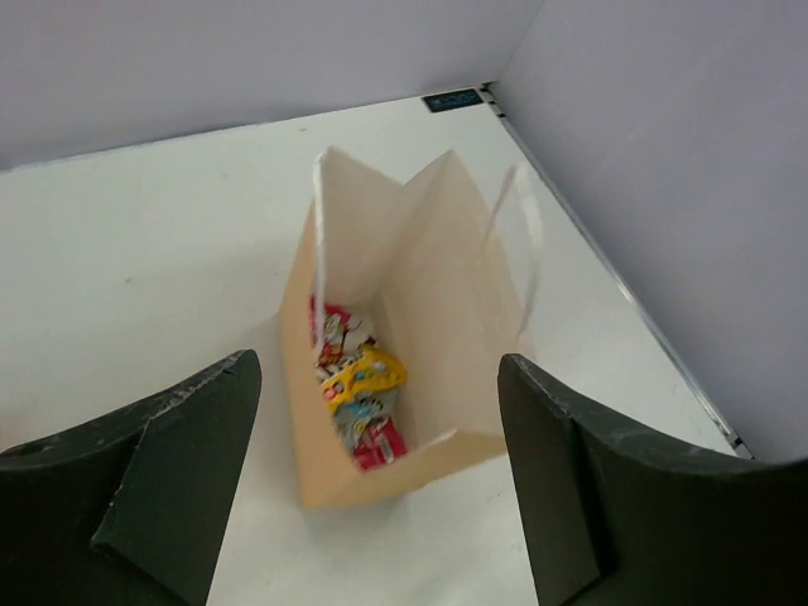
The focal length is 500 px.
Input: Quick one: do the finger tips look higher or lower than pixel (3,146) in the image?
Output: lower
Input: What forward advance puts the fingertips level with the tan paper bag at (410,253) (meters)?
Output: 0.228
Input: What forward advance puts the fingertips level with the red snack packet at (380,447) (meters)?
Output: 0.120
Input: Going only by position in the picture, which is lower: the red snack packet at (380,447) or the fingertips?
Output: the red snack packet at (380,447)
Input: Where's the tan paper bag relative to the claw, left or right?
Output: right
